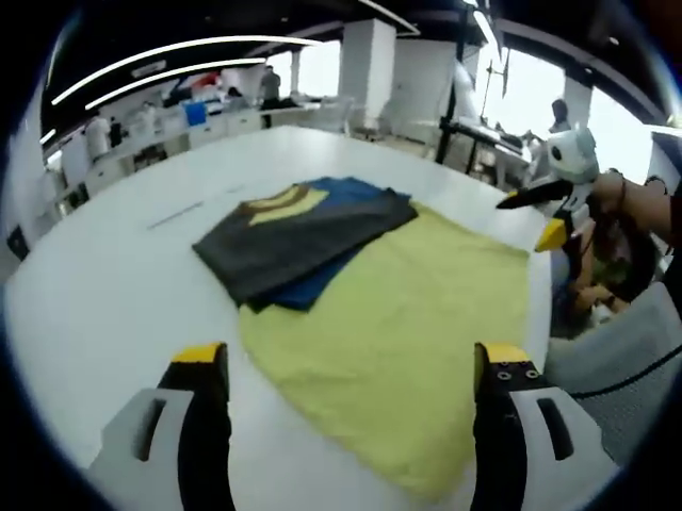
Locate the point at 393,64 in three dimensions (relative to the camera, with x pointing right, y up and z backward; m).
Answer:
(0.871, 3.711, -3.287)

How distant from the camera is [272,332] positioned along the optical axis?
18.9 cm

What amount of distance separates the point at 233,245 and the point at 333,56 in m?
5.442

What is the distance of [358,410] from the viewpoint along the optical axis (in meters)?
0.142

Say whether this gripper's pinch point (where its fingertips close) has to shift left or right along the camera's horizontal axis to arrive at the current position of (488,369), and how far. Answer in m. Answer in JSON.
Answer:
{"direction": "right", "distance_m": 0.060}

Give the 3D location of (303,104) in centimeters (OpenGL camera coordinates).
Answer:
(-59.2, 187.4, -241.1)

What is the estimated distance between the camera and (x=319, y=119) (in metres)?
2.370

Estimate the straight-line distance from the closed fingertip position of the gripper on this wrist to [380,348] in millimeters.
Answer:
77

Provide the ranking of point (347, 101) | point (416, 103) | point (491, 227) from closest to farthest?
1. point (491, 227)
2. point (347, 101)
3. point (416, 103)

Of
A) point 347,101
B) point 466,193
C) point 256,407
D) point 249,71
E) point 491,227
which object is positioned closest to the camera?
point 256,407

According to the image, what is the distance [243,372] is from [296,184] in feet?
1.181

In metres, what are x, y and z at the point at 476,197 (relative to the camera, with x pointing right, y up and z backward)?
(0.302, 0.129, -0.468)

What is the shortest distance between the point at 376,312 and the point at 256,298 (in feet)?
0.398

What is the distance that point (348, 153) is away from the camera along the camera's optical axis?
630mm

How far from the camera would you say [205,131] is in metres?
1.638

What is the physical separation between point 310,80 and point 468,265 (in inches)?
230.57

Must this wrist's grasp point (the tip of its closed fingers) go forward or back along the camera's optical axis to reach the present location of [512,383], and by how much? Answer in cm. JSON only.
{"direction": "back", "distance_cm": 6.7}

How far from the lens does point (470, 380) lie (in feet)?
0.520

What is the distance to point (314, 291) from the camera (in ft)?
0.749

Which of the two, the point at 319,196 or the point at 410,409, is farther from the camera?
the point at 319,196

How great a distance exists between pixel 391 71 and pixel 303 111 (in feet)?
7.840

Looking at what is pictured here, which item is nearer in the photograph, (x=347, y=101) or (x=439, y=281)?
(x=439, y=281)

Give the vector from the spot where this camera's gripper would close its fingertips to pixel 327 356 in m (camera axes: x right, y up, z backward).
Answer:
(-0.016, -0.038, -0.054)

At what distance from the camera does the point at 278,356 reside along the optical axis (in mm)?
173

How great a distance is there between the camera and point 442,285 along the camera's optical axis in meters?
0.249

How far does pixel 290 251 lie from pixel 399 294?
137mm

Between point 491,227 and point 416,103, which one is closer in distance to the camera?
point 491,227
